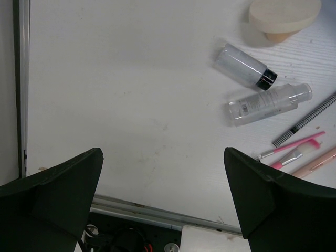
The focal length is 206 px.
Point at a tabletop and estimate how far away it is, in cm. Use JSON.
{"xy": [131, 79], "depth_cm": 36.7}
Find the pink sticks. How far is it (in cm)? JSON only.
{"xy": [292, 144], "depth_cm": 33.9}
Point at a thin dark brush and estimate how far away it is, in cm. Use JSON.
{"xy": [307, 119], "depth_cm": 32.8}
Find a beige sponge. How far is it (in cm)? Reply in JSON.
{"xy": [283, 18], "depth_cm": 26.2}
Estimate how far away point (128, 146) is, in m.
0.390
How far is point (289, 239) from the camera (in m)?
0.071
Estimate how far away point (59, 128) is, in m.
0.408
